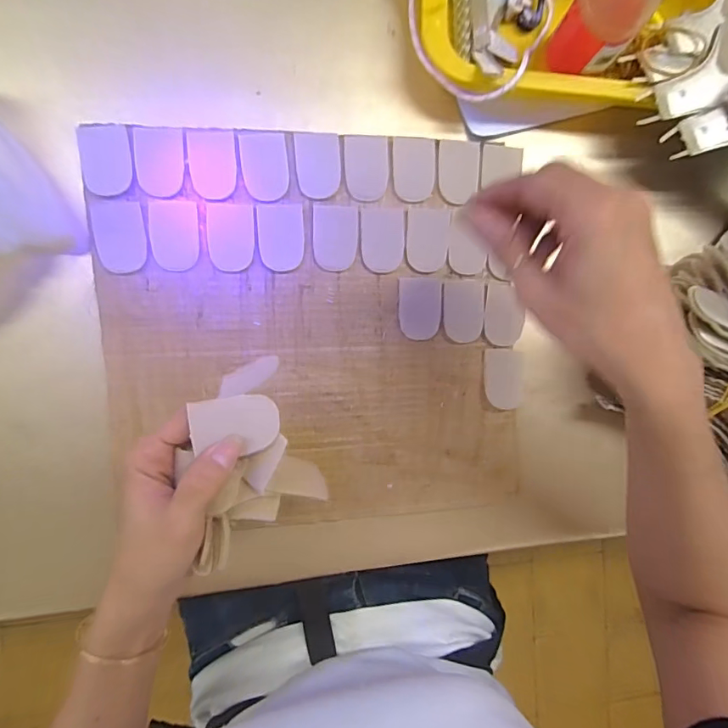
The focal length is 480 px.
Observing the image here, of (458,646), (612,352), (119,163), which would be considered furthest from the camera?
(458,646)

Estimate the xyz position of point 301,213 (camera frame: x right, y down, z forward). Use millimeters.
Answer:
(-46, -110, 347)

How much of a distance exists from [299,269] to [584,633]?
115.0cm

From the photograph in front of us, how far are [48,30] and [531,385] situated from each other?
0.43 m

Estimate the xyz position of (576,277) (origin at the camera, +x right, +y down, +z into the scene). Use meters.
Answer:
(0.100, -0.041, 0.226)

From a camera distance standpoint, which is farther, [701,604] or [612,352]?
[701,604]

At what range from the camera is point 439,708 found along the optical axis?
0.845ft

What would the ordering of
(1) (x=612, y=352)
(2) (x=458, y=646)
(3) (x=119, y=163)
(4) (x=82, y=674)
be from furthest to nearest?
(2) (x=458, y=646), (3) (x=119, y=163), (4) (x=82, y=674), (1) (x=612, y=352)

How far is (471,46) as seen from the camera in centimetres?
35.7

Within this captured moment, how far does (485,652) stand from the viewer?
0.42 meters

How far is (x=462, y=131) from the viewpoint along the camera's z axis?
1.241 feet

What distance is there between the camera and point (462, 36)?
361mm

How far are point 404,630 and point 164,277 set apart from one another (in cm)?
34.1

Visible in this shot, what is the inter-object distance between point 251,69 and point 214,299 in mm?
172

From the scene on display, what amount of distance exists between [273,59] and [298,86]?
0.085 feet

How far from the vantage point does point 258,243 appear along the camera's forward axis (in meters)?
0.34

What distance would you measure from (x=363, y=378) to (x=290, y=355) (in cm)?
5.8

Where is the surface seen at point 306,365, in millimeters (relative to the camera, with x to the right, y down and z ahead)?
(-43, 1, 354)

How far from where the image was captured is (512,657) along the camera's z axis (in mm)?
1202

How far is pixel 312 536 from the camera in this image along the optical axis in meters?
0.38

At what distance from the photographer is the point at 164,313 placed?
0.34 metres

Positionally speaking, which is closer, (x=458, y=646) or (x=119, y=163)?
(x=119, y=163)
